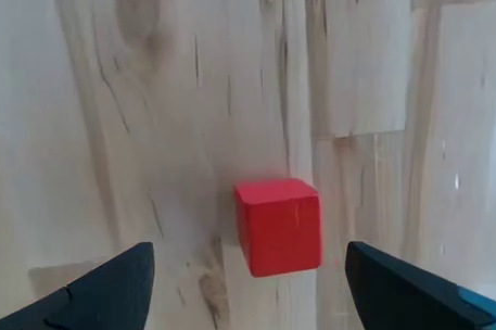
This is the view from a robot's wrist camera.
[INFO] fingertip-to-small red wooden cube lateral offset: Right by 0.011 metres.
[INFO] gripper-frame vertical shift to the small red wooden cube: Up by 0.007 metres.
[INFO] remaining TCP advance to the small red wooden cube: 0.025 metres.
